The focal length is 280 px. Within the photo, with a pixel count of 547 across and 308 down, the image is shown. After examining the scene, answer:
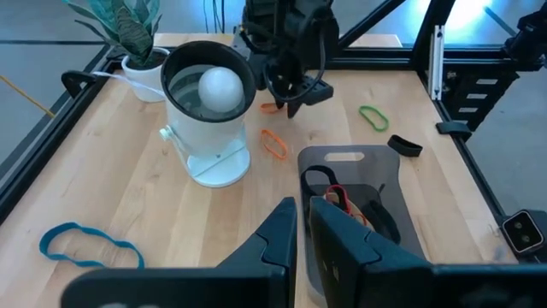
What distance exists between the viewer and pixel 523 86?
201.0cm

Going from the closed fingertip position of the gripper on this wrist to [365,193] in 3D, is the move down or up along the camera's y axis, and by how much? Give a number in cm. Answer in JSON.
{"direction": "down", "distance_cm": 3.8}

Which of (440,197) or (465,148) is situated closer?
(440,197)

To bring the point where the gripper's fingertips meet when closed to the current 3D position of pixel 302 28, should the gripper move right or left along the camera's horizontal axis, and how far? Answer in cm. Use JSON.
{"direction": "right", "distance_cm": 2.4}

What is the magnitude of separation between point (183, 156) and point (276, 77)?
0.192 meters

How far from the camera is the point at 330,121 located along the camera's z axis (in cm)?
53.9

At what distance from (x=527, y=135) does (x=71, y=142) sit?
2251 mm

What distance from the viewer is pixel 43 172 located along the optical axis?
18.11 inches

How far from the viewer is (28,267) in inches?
14.05

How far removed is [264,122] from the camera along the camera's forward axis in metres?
0.538

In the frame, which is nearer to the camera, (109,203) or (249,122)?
(109,203)

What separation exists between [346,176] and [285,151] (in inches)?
4.65

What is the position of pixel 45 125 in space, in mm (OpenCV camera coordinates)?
(-1569, -215, 1868)

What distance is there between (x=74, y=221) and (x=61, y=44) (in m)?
3.041

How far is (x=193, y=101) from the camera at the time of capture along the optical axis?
1.139 feet

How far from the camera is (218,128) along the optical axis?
12.86 inches

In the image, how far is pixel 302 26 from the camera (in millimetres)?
343

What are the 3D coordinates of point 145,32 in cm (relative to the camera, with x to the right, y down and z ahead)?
(-22.8, -21.9, 48.1)

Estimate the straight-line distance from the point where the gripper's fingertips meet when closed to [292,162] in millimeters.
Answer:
361

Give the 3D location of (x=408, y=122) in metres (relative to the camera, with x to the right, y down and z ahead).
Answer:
(0.259, -0.066, 0.536)

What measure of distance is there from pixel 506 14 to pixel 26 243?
3405mm

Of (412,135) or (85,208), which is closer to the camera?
(85,208)

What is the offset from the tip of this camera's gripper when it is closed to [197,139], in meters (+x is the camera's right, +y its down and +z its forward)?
(-0.109, -0.041, 0.239)

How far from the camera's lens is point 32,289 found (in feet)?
1.114

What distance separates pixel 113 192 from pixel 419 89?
0.633 metres

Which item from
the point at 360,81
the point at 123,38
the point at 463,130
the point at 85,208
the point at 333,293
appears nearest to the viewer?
the point at 333,293

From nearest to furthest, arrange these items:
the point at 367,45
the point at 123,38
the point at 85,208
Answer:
the point at 85,208, the point at 123,38, the point at 367,45
